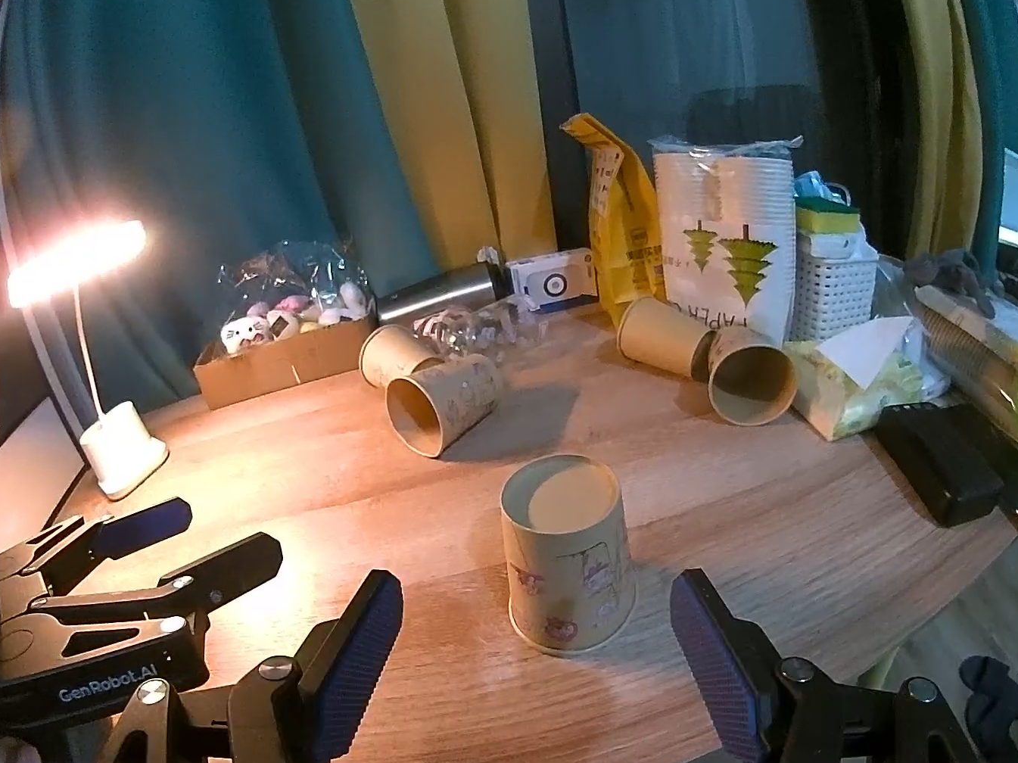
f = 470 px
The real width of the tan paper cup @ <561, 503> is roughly 0.055 m.
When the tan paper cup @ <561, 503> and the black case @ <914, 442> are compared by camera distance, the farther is the black case.
